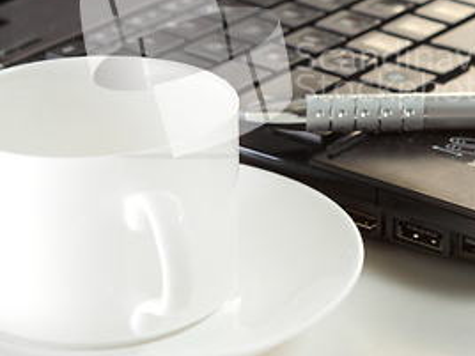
[request] I'd like the distance from the camera to the cup handle located at (169, 254). Measure in cm. Answer in JSON.
[reply] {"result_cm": 42.6}
[request] Need to know the nearer one: pixel (64, 236) or pixel (381, 149). Answer in JSON.
[reply] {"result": "pixel (64, 236)"}
[request] Checking: how far is pixel (273, 289) from my camera right now in cm? Answer in JSON.
[reply] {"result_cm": 45.3}
